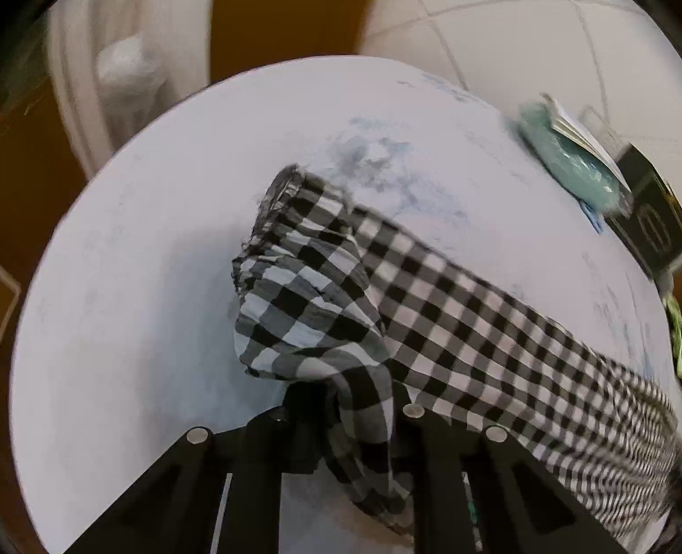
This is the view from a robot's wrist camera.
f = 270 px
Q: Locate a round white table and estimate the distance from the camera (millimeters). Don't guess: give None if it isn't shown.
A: x=124, y=278, 143 mm
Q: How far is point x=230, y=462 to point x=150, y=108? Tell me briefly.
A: I get 1206 mm.
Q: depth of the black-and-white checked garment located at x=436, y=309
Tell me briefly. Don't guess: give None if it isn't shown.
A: It's roughly 173 mm from the lens.
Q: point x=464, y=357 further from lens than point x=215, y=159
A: No.
